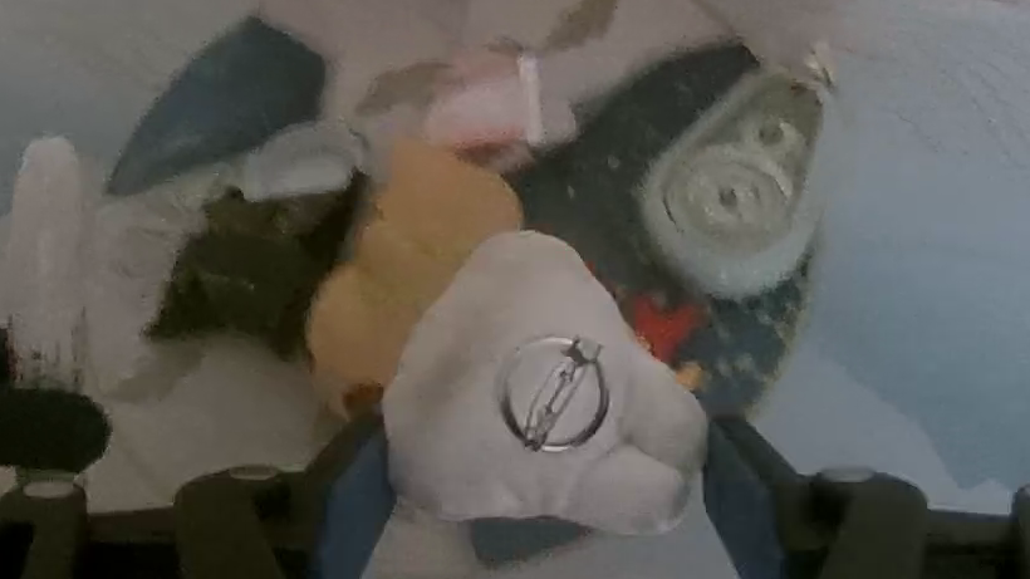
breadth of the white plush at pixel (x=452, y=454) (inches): 2
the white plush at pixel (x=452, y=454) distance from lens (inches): 5
